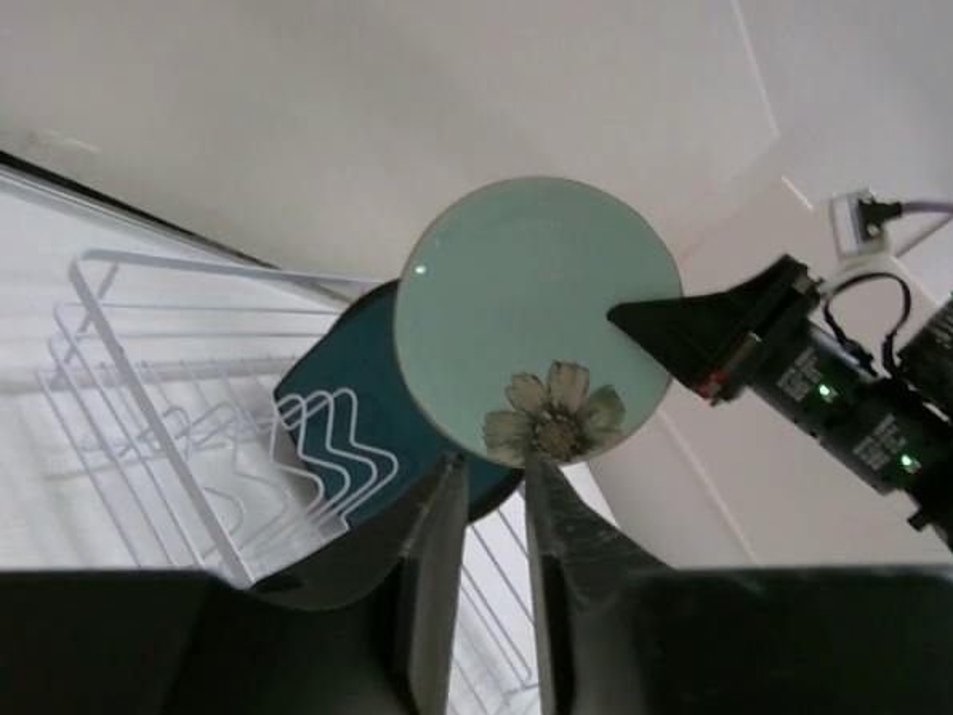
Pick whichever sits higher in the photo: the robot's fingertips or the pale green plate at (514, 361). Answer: The pale green plate at (514, 361).
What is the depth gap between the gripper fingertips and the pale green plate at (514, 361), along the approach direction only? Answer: About 8.2 in.
